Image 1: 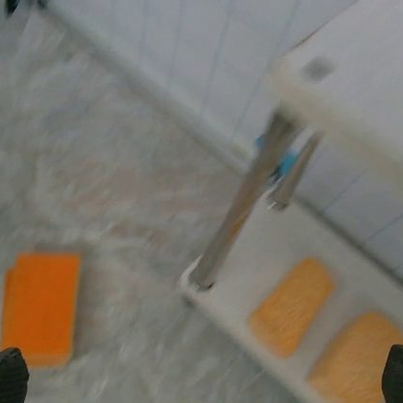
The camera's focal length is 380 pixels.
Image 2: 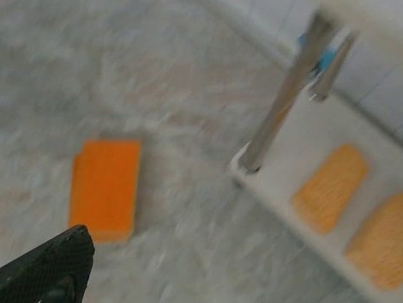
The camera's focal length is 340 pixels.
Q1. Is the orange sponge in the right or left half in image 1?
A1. left

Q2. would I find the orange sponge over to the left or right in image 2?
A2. left

